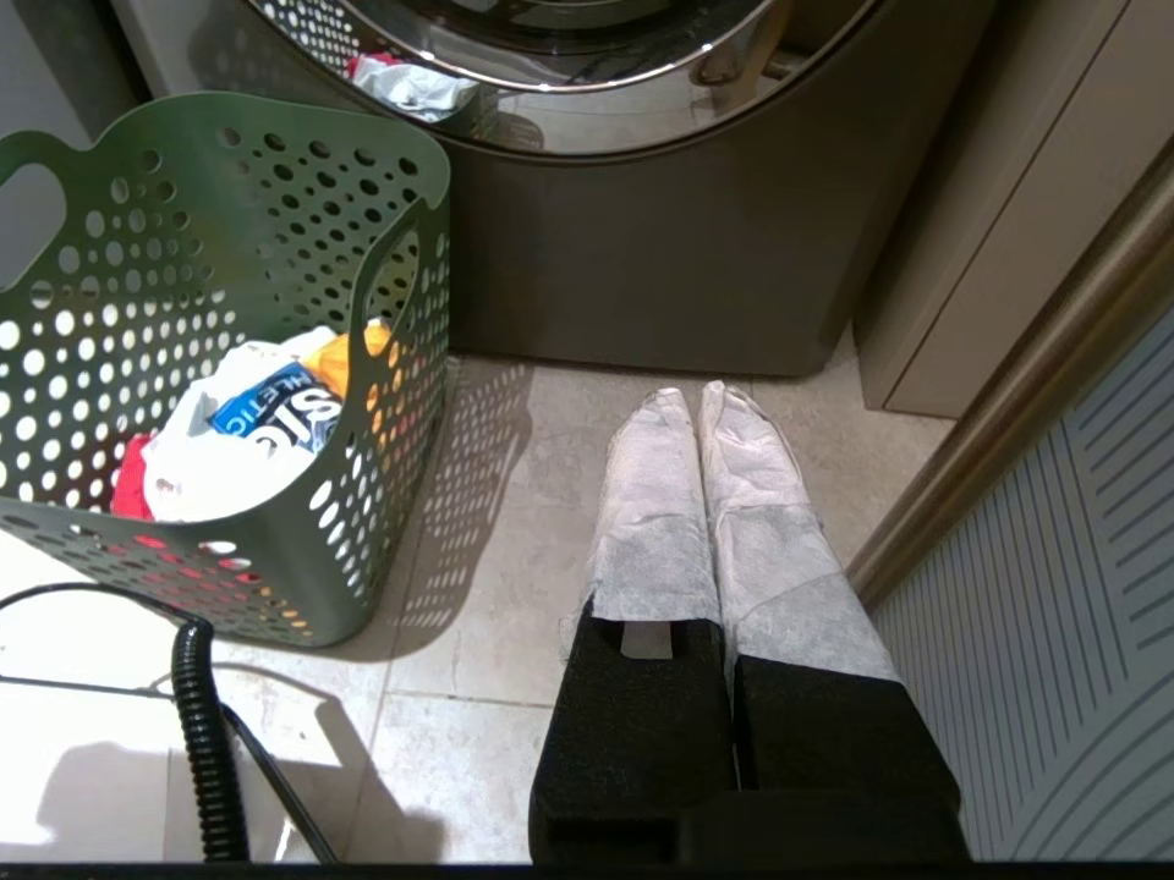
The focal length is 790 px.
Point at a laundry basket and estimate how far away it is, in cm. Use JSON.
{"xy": [253, 227], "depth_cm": 75.6}
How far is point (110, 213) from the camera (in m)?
0.627
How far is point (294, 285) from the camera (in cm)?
80.9
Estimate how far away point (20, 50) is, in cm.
66.2
